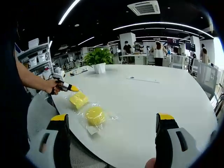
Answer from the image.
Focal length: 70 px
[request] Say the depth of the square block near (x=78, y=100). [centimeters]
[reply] I'd say 36.1 centimeters.
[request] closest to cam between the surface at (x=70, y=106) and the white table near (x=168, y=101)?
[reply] the white table near (x=168, y=101)
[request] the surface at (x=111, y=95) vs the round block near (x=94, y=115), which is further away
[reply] The surface at (x=111, y=95) is more distant.
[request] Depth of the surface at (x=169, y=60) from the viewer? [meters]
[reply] Estimated at 2.140 meters.
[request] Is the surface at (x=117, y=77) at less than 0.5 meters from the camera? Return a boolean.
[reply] False
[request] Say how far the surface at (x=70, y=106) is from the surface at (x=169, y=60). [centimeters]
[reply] Somewhere around 320.9 centimeters.
